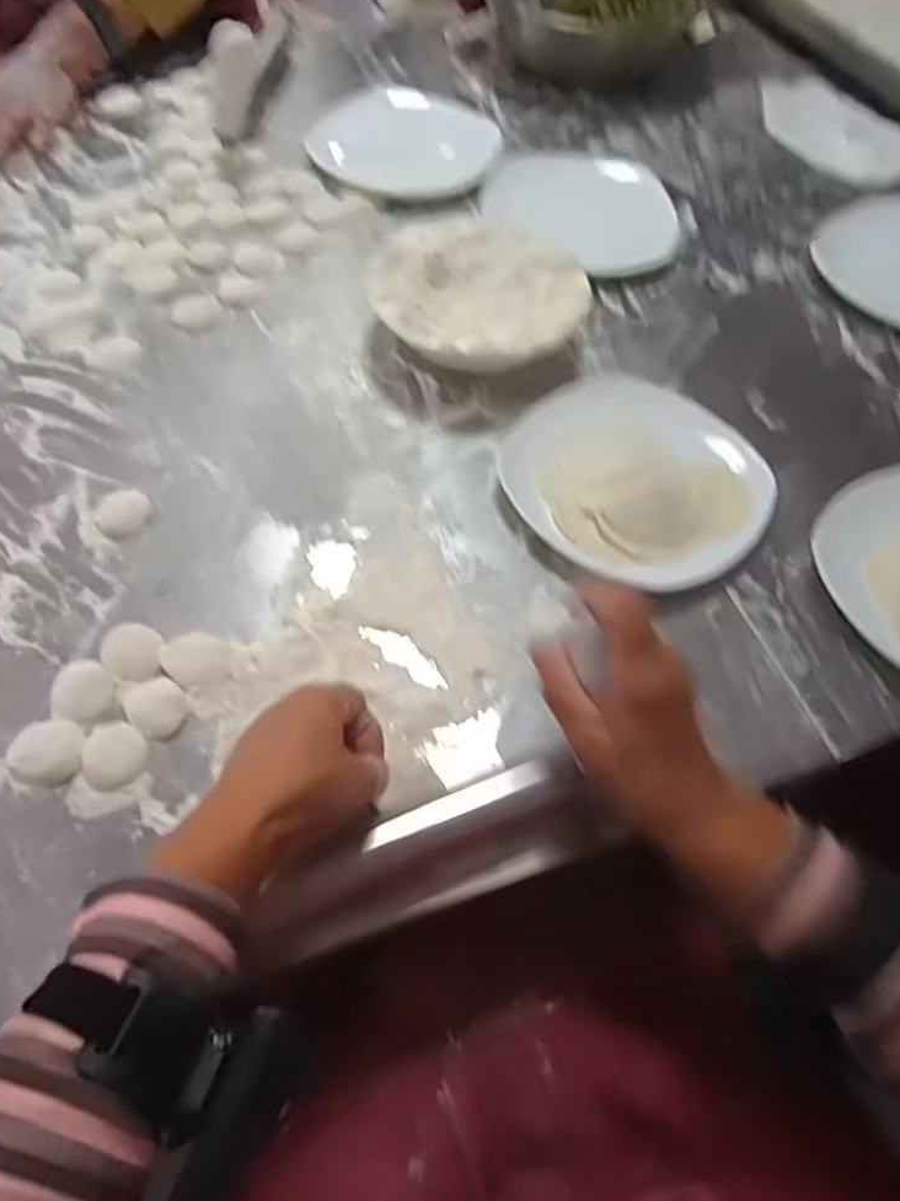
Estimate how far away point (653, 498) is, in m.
0.570
